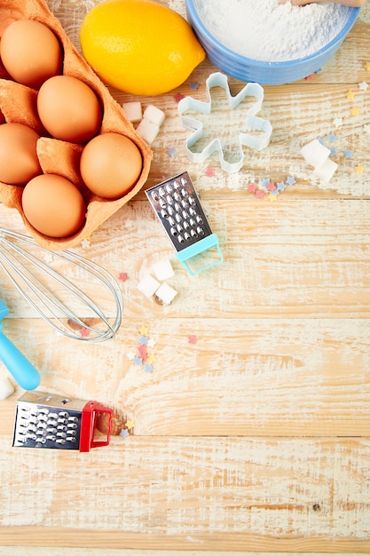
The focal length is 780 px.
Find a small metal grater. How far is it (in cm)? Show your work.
Position in the image: (184, 218)
Edges: (165, 181), (207, 267)
Size in pixels = sqrt((207 - 165)^2 + (267 - 181)^2) = 96 px
Actual size: about 6.9 cm
Distance from the camera = focal length * actual size / size in pixels = 780 * 6.9 / 96 = 56.1 cm
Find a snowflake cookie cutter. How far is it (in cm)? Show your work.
Position in the image: (232, 105)
Edges: (183, 125), (268, 120)
Size in pixels = sqrt((268 - 183)^2 + (125 - 120)^2) = 85 px
Actual size: about 6.4 cm
Distance from the camera = focal length * actual size / size in pixels = 780 * 6.4 / 85 = 58.7 cm
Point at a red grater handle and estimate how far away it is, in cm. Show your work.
Position in the image: (91, 425)
Edges: (89, 451), (97, 401)
Size in pixels = sqrt((97 - 89)^2 + (451 - 401)^2) = 51 px
Actual size: about 3.6 cm
Distance from the camera = focal length * actual size / size in pixels = 780 * 3.6 / 51 = 55.1 cm
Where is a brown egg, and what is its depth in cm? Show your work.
Position in the image: (111, 165)
Edges: (105, 198), (116, 133)
Size in pixels = sqrt((116 - 105)^2 + (198 - 133)^2) = 66 px
Actual size: about 4.5 cm
Distance from the camera = focal length * actual size / size in pixels = 780 * 4.5 / 66 = 53.2 cm
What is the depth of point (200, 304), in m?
0.597
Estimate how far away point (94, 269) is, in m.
0.599
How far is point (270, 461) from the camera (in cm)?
59.3
